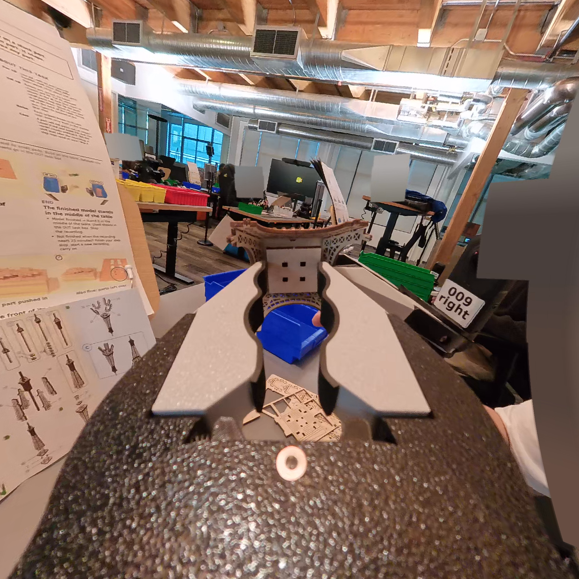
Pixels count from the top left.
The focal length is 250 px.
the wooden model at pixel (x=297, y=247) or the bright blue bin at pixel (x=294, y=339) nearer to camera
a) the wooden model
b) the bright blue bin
a

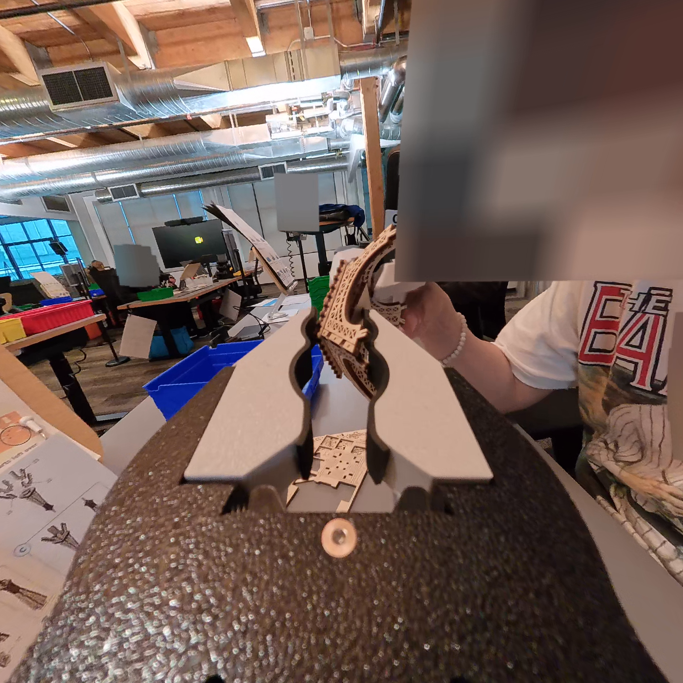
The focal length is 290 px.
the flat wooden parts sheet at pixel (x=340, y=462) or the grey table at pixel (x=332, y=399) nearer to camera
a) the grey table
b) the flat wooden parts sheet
b

